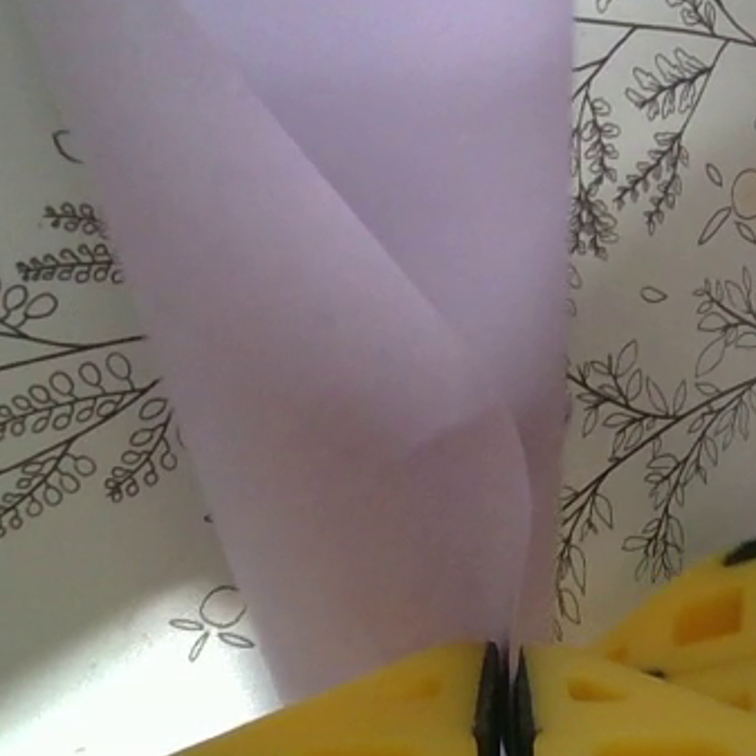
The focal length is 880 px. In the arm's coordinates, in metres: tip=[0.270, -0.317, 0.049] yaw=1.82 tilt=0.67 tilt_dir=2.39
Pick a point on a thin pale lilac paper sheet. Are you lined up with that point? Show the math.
Thin pale lilac paper sheet: pixel (315, 108)
Where the gripper would land, going straight down: (377, 594)
Offset right in the image ≈ -0.006 m
Offset up in the image ≈ 0.065 m
Image right, in the arm's axes = (cos(yaw), sin(yaw)) = (cos(1.82), sin(1.82)) = (-0.247, 0.969)
Image up, in the arm's axes = (-sin(yaw), cos(yaw)) = (-0.969, -0.247)
Move = offset right × image right + offset up × image up = -0.006 × (-0.247, 0.969) + 0.065 × (-0.969, -0.247) = (-0.062, -0.022) m
Goal = tip + move = (0.270, -0.317) + (-0.062, -0.022) = (0.208, -0.339) m
Distance to move = √((-0.062)² + (-0.022)²) = 0.066 m
Lined up (within 0.02 m)? 0.066 ≥ 0.02, so no
